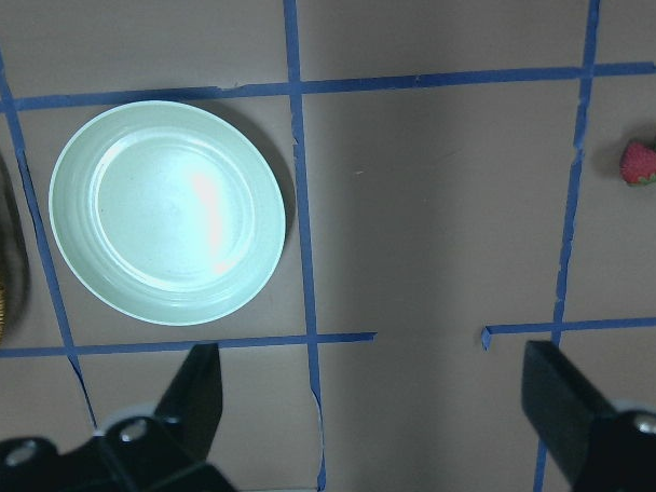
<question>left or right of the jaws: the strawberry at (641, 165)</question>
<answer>right</answer>
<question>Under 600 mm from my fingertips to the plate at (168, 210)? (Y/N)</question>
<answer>Y</answer>
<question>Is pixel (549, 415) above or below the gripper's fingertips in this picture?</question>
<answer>below</answer>
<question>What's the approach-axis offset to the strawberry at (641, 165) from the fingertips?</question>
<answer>10.6 in</answer>
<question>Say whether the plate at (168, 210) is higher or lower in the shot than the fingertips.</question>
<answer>higher</answer>
